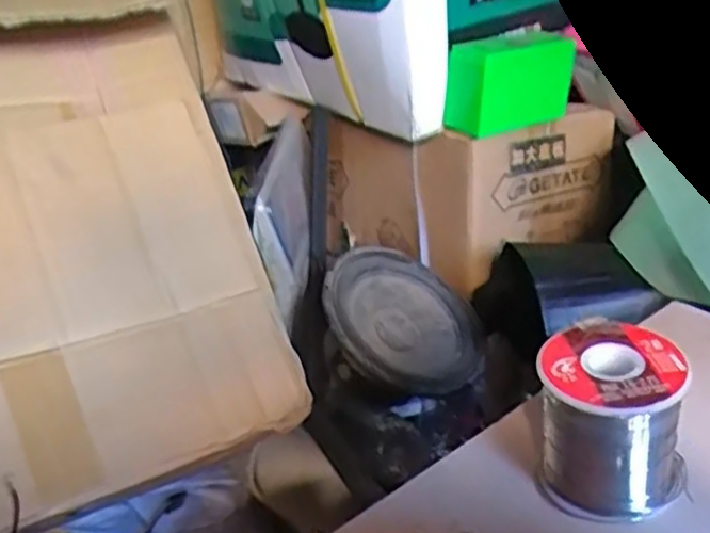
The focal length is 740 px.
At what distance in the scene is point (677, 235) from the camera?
0.729 meters

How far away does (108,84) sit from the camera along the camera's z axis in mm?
665

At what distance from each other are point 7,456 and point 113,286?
157 mm

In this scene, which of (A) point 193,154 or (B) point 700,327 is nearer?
(B) point 700,327

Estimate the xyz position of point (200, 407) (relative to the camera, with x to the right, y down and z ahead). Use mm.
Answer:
(-125, 114, 600)

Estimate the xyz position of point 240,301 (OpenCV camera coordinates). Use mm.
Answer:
(-101, 30, 652)

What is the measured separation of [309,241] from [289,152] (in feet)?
0.389

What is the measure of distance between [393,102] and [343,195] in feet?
0.770

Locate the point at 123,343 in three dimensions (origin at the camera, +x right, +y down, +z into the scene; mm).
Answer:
(-189, 63, 604)

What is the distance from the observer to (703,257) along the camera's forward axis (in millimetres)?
705

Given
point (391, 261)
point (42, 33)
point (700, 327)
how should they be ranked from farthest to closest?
point (391, 261) > point (42, 33) > point (700, 327)

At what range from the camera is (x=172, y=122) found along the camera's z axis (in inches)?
26.41

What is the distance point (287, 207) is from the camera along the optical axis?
35.57 inches

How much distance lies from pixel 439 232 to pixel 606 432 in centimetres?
61.0

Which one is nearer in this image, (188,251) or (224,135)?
(188,251)

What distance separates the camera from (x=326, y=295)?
78.9 centimetres

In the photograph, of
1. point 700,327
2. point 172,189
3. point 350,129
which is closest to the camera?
point 700,327

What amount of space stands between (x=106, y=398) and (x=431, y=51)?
1.656 feet

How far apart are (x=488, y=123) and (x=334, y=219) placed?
11.88 inches

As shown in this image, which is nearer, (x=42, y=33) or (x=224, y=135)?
(x=42, y=33)

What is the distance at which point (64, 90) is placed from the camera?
0.670 m

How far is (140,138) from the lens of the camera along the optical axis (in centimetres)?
66.6

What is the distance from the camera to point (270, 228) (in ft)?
2.702
